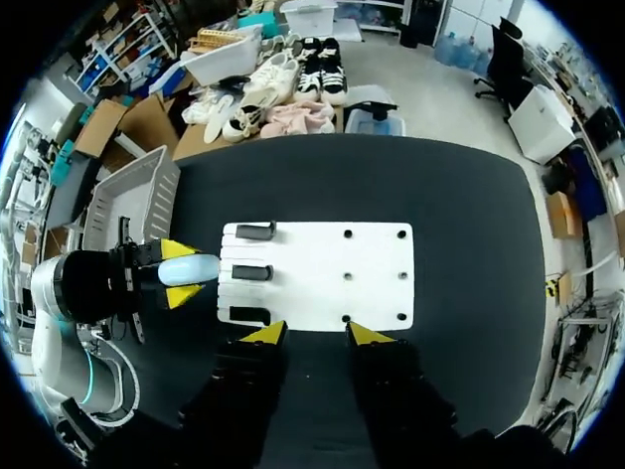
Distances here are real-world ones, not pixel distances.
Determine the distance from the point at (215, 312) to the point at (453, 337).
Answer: 39.3 centimetres
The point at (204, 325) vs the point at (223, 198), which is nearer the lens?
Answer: the point at (204, 325)
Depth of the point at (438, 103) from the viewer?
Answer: 130.6 centimetres
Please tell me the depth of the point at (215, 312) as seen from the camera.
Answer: 30.2 centimetres
